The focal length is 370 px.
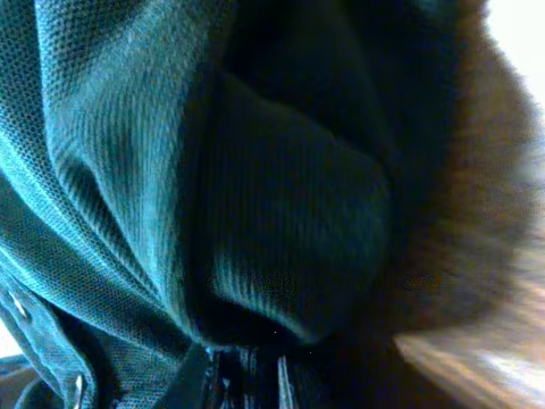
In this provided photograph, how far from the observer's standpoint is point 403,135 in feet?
0.222

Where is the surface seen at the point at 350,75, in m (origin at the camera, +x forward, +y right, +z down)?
(0.068, 0.014, -0.024)

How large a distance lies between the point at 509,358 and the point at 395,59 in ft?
0.174

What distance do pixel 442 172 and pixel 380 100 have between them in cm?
1.7

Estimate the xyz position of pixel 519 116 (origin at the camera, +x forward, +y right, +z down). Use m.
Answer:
(0.053, 0.035, -0.012)

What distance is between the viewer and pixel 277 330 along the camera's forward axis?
75 millimetres

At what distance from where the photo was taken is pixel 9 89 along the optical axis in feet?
0.245

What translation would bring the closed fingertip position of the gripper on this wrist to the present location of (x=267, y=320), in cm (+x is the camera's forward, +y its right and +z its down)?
(-2.0, 0.4, -1.1)

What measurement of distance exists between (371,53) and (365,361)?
0.066m

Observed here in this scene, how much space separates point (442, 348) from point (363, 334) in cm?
1.8

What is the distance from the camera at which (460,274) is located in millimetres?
64

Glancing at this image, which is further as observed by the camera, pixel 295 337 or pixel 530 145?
pixel 295 337

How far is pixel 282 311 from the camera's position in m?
0.069

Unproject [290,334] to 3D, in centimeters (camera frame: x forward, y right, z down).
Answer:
(7.4, 0.3, 2.6)

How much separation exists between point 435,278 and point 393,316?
0.014 m

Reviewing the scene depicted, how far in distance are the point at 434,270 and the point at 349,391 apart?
0.041 meters

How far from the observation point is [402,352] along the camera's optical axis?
0.076 m

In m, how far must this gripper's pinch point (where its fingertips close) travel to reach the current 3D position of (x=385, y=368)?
0.032

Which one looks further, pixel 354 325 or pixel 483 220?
pixel 354 325

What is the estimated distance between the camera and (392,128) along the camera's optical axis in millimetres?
69

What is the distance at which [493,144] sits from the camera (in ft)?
0.185

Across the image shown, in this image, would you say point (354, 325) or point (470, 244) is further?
point (354, 325)

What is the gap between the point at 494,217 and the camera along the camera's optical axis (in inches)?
2.30
